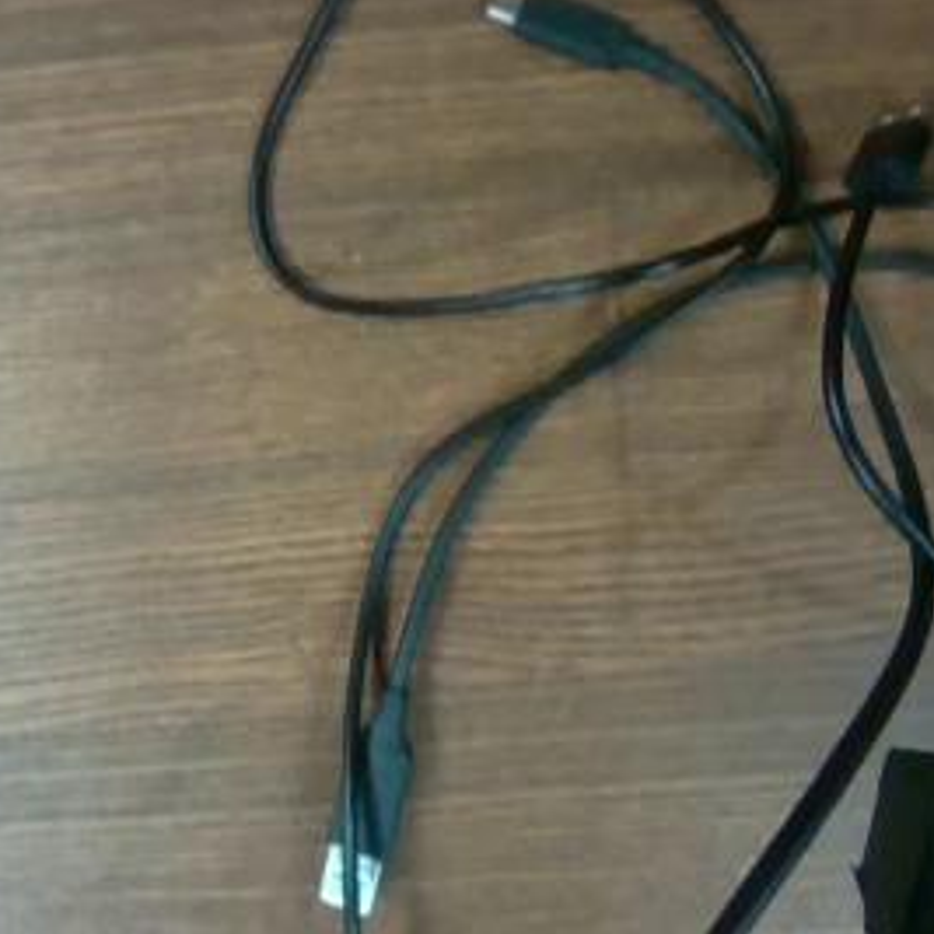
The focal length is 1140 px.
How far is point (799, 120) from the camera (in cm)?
25.5
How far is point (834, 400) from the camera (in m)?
0.247
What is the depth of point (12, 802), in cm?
25.5
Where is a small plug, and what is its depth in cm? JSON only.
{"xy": [893, 148], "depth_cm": 24.0}
